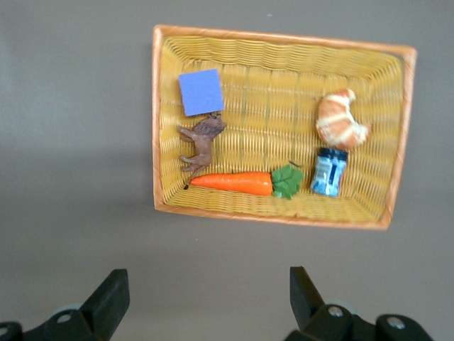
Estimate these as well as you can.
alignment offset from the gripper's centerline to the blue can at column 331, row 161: 0.18 m right and 0.04 m up.
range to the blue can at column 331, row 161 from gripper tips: 0.35 m.
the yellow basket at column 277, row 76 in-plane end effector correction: 0.10 m right and 0.19 m up.
